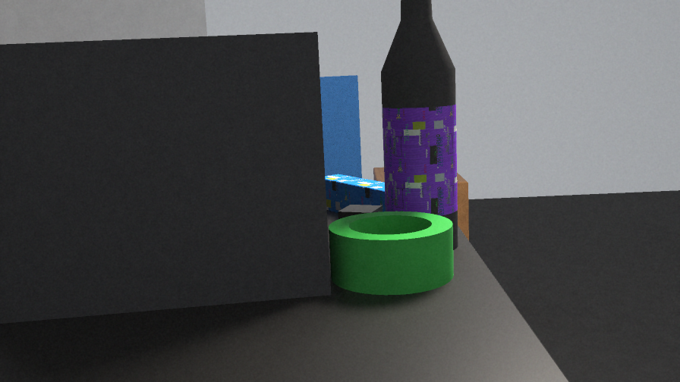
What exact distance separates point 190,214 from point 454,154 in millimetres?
279

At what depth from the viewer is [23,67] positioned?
494 mm

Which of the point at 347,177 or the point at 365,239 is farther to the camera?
the point at 347,177

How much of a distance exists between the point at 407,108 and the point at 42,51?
32.8 cm

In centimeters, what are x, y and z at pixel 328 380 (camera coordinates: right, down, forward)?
(-0.7, 11.7, 40.1)

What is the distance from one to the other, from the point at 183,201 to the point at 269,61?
0.436 ft

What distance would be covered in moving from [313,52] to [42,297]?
0.971 feet

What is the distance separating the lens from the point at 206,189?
52.7cm

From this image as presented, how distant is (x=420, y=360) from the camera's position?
0.422 meters

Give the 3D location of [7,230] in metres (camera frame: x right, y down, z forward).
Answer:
(-0.263, 0.032, 0.513)

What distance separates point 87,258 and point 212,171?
0.123 metres

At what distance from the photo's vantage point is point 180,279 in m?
0.537

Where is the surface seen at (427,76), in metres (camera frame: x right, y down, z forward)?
(0.085, -0.111, 0.630)

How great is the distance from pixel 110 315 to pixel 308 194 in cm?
19.0

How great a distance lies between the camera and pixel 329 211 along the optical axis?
899 mm

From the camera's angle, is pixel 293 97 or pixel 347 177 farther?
pixel 347 177

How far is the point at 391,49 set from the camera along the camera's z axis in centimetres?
65.4

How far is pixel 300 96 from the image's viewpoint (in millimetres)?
524

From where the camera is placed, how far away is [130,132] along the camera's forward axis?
0.512m

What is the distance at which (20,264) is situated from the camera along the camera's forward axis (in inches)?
20.42
